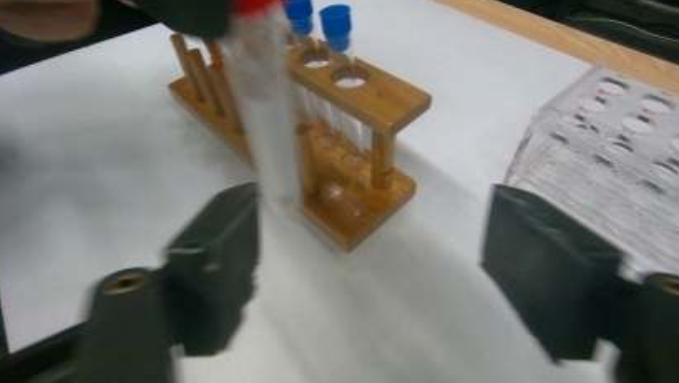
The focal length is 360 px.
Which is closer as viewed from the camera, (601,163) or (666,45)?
(601,163)

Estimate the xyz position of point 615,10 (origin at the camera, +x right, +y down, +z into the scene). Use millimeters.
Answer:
(1249, -822, 1628)

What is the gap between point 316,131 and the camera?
282 millimetres

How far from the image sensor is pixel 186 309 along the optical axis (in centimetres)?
6.9

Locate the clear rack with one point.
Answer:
[625,146]

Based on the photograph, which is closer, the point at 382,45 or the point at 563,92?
the point at 563,92

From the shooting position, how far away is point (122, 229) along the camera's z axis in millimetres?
250

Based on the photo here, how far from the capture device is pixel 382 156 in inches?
8.64

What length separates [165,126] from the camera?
32.1 cm

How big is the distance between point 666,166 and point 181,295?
0.727ft

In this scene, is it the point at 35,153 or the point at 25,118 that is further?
the point at 25,118

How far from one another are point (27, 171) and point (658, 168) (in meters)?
0.427

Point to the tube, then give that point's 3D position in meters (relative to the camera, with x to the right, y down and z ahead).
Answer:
(263, 96), at (-0.022, -0.028, 0.105)

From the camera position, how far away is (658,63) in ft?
1.253

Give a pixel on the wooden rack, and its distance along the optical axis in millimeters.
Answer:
(384, 96), 194 millimeters

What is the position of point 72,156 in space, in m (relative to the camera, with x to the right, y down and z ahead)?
(-0.226, -0.030, 0.300)

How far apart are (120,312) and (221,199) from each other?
0.038 m

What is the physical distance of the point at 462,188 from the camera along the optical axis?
26.2cm

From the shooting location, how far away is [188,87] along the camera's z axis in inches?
13.01

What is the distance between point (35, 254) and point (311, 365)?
202 mm
